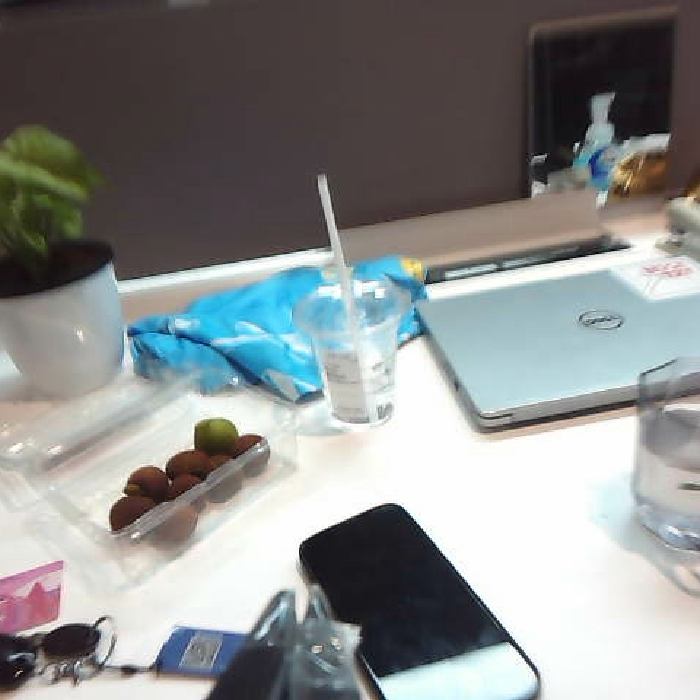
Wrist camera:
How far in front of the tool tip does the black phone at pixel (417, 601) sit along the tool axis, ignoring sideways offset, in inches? Around 8.3 in to go.
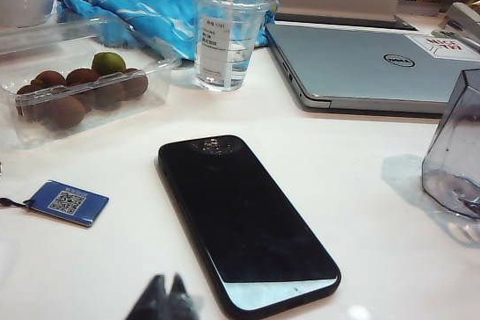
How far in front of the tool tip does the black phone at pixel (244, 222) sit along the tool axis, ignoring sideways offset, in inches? Around 6.0 in to go.
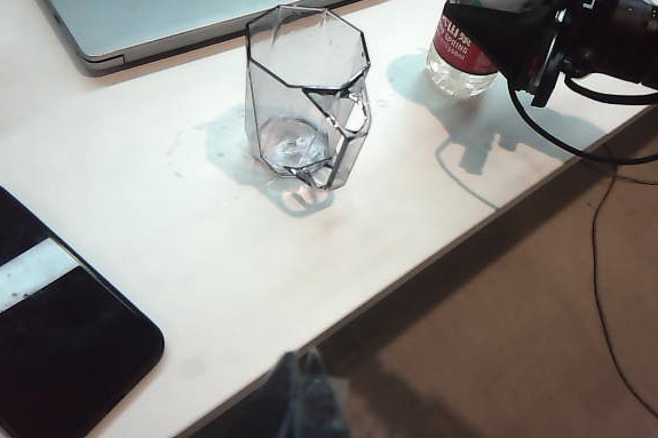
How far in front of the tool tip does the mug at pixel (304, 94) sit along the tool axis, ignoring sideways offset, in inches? Around 8.7 in to go.
